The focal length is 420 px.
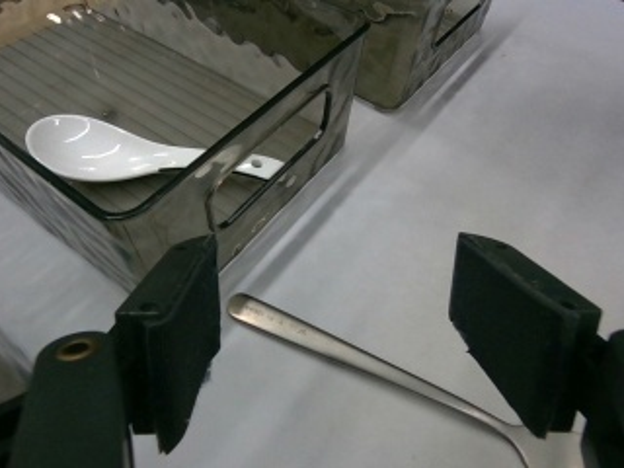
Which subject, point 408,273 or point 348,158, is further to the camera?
point 348,158

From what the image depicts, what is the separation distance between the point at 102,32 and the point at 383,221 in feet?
0.835

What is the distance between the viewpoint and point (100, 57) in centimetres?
29.2

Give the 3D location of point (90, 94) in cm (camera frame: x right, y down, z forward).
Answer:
(-14.3, -9.0, 26.9)

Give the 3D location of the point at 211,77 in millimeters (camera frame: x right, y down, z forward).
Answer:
(-68, -107, 287)

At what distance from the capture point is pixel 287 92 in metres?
0.164

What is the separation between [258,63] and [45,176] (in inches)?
6.41

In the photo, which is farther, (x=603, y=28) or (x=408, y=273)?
(x=603, y=28)

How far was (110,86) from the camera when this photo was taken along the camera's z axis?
0.275 m

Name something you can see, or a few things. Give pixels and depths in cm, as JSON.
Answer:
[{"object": "fork handle", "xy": [330, 346], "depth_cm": 18.4}]

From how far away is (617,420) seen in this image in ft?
0.200

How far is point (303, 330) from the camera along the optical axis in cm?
18.8

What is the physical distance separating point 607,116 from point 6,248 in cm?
37.7

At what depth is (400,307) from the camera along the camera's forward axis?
0.200 m

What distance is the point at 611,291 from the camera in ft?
0.700

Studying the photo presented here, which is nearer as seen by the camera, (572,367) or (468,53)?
(572,367)

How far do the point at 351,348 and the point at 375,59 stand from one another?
0.173 m

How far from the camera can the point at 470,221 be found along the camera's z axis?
0.763ft
